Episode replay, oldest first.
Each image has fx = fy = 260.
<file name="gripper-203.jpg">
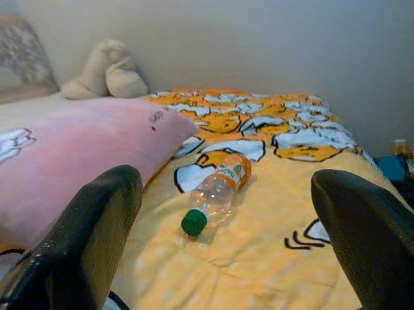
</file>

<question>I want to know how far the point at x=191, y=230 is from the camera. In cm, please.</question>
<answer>~34 cm.</answer>
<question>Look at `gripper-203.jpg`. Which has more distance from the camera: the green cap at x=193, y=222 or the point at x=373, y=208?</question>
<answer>The green cap at x=193, y=222.</answer>
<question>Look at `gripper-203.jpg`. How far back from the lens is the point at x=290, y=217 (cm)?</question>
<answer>~36 cm.</answer>
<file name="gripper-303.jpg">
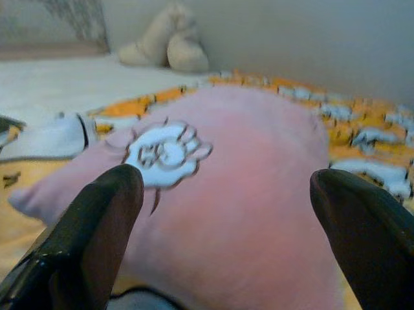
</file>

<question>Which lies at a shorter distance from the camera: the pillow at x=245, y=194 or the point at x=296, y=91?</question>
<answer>The pillow at x=245, y=194.</answer>
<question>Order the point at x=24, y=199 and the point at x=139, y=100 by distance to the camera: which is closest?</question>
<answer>The point at x=24, y=199.</answer>
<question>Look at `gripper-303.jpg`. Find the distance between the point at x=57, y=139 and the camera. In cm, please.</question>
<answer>~33 cm.</answer>
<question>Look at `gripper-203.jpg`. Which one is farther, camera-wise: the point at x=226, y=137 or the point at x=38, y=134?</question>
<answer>The point at x=226, y=137.</answer>
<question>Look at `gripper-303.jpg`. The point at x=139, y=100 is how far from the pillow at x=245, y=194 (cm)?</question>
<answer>~63 cm.</answer>
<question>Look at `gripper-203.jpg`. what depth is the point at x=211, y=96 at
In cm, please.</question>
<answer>~133 cm.</answer>
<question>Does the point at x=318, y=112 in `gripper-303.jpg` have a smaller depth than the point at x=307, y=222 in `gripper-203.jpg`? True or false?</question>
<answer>False.</answer>
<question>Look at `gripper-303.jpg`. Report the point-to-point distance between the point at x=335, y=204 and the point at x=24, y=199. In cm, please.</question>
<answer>~21 cm.</answer>
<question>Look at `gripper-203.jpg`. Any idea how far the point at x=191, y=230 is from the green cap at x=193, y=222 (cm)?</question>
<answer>~1 cm.</answer>
